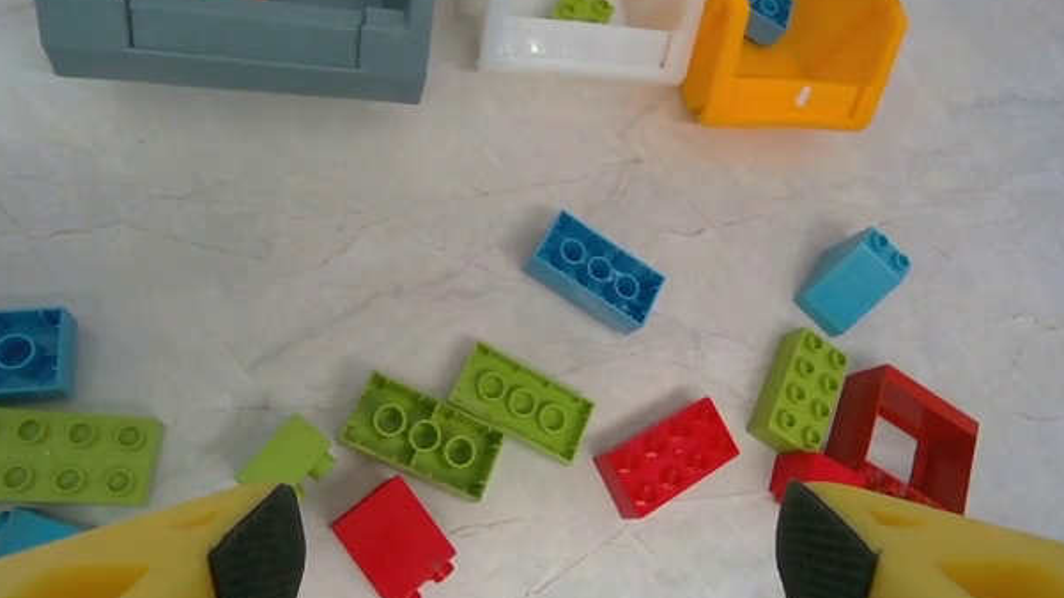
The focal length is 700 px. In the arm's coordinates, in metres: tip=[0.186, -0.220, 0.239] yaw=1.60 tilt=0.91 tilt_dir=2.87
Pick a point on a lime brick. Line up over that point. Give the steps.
Lime brick: at (523, 402)
Spot straight below the gripper: (356, 543)
Offset right in the image ~ 0.073 m
Offset up in the image ~ 0.060 m
Image right, in the arm's axes = (cos(yaw), sin(yaw)) = (cos(1.60), sin(1.60)) = (-0.029, 1.000)
Image up, in the arm's axes = (-sin(yaw), cos(yaw)) = (-1.000, -0.029)
Move = offset right * image right + offset up * image up = 0.073 * (-0.029, 1.000) + 0.060 * (-1.000, -0.029) = (-0.062, 0.071) m
Goal = tip + move = (0.186, -0.220) + (-0.062, 0.071) = (0.124, -0.149) m
Length of the move = sqrt((-0.062)**2 + 0.071**2) = 0.094 m
Lined up before moving (within 0.02 m)? 0.094 >= 0.02, so no
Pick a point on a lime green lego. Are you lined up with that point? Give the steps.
Lime green lego: at (39, 455)
Spot straight below the gripper: (356, 543)
Offset right in the image ~ -0.112 m
Offset up in the image ~ 0.029 m
Image right, in the arm's axes = (cos(yaw), sin(yaw)) = (cos(1.60), sin(1.60)) = (-0.029, 1.000)
Image up, in the arm's axes = (-sin(yaw), cos(yaw)) = (-1.000, -0.029)
Move = offset right * image right + offset up * image up = -0.112 * (-0.029, 1.000) + 0.029 * (-1.000, -0.029) = (-0.026, -0.113) m
Goal = tip + move = (0.186, -0.220) + (-0.026, -0.113) = (0.160, -0.333) m
Length of the move = sqrt((-0.026)**2 + (-0.113)**2) = 0.116 m
Lined up (within 0.02 m)? 0.116 >= 0.02, so no
